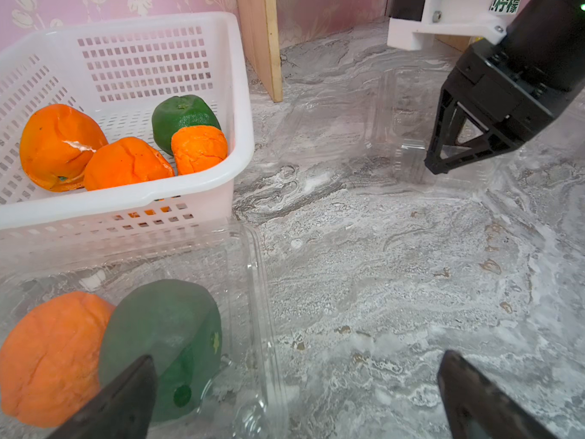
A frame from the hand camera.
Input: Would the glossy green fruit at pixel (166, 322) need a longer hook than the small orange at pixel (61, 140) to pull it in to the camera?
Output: no
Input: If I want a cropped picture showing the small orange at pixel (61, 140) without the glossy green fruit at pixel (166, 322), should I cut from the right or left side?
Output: right
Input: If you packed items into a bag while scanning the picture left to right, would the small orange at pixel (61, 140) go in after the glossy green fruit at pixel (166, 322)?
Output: no
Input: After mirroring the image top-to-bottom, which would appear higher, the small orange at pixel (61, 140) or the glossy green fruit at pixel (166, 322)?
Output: the glossy green fruit
